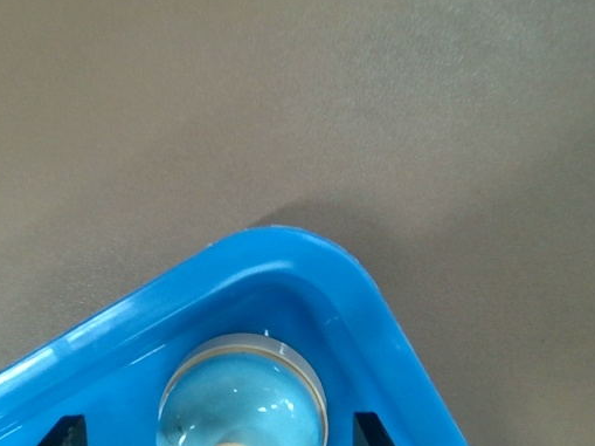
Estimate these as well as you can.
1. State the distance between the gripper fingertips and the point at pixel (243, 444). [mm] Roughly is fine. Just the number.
27
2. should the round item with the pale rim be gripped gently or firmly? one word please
gently
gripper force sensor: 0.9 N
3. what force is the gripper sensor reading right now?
0.9 N
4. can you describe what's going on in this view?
a shiny blue tray with a rounded corner sits on a plain greyish-brown surface. inside it there's a round, glossy light-blue item with a pale rim, partly cut off by the bottom of the picture. two dark gripper tips poke in at the bottom edge, one on either side of it.
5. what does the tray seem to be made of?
glossy plastic
